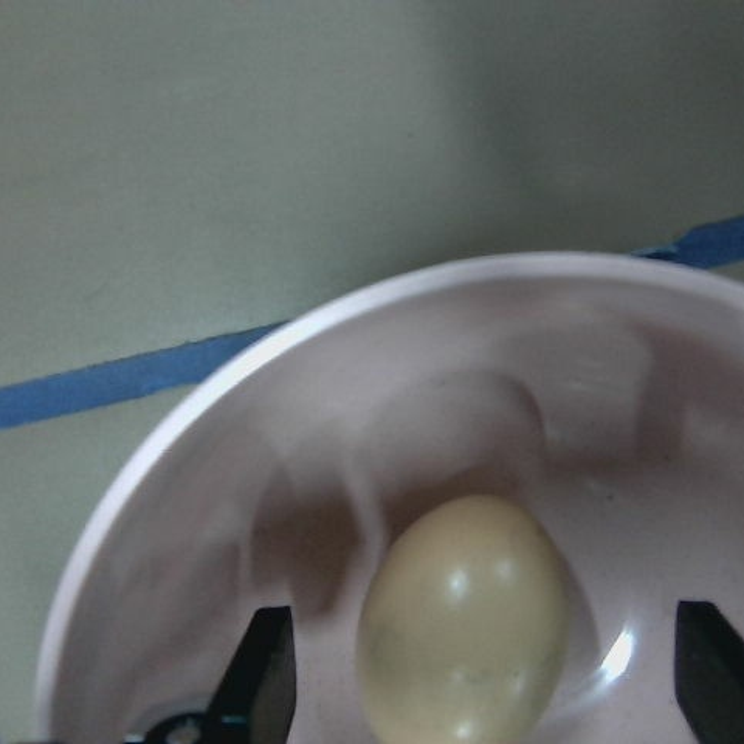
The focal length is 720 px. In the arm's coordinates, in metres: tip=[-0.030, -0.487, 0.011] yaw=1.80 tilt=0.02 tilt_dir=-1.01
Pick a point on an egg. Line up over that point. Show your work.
Egg: at (462, 623)
Spot straight below the gripper: (479, 631)
Gap right in the picture ≈ -0.005 m
Gap up in the picture ≈ 0.011 m
Picture right, in the arm's axes = (cos(yaw), sin(yaw)) = (cos(1.80), sin(1.80)) = (-0.227, 0.974)
Picture up, in the arm's axes = (-sin(yaw), cos(yaw)) = (-0.974, -0.227)
Move = gap right × picture right + gap up × picture up = -0.005 × (-0.227, 0.974) + 0.011 × (-0.974, -0.227) = (-0.010, -0.007) m
Target = tip + move = (-0.030, -0.487) + (-0.010, -0.007) = (-0.040, -0.494) m
Length of the move = √((-0.010)² + (-0.007)²) = 0.012 m
Lined up before moving (within 0.02 m)? 0.012 < 0.02, so yes
